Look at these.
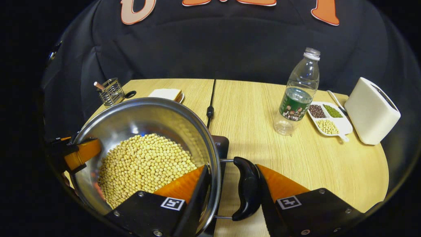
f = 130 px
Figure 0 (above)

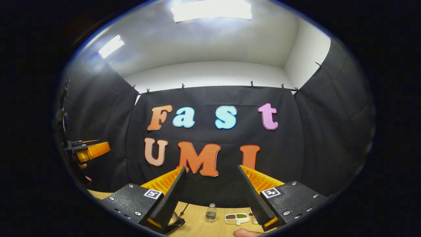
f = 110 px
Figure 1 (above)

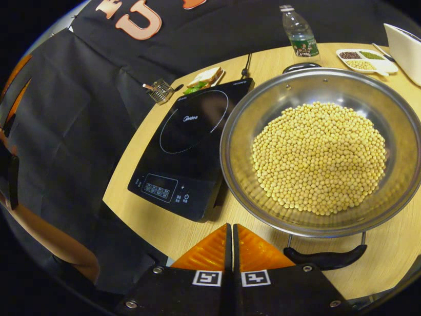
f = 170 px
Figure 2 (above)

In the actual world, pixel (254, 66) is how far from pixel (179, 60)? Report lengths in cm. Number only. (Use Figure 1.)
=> 198.8
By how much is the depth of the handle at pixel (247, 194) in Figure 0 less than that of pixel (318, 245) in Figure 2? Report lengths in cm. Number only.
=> 5.2
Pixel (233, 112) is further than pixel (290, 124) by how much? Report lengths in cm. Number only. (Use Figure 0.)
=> 11.5
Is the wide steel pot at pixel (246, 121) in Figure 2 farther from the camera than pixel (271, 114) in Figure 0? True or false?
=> false
